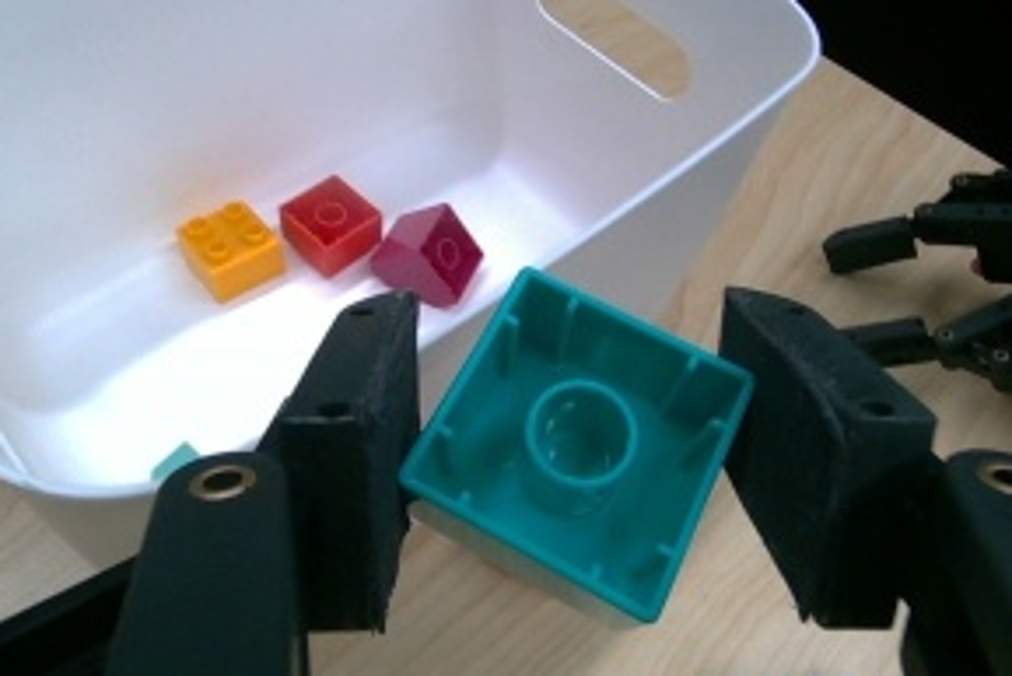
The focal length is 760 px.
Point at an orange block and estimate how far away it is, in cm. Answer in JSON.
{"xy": [229, 243], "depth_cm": 30.8}
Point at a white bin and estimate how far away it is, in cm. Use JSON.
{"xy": [82, 64], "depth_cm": 25.1}
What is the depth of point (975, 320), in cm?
30.8
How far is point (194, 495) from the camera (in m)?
0.07
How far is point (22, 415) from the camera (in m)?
0.27
